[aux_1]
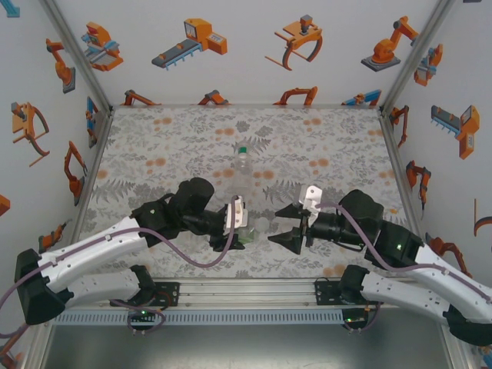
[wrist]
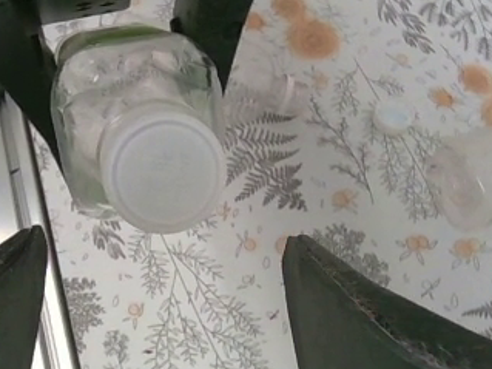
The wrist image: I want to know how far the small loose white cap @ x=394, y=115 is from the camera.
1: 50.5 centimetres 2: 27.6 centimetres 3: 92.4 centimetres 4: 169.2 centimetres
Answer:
1: 50.5 centimetres
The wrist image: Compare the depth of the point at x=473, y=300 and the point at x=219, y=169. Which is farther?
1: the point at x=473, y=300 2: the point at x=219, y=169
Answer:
1: the point at x=473, y=300
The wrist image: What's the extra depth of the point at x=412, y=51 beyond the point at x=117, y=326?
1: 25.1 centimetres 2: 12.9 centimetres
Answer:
2: 12.9 centimetres
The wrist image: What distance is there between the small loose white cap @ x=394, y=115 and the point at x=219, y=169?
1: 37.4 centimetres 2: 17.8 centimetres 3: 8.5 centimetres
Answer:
1: 37.4 centimetres
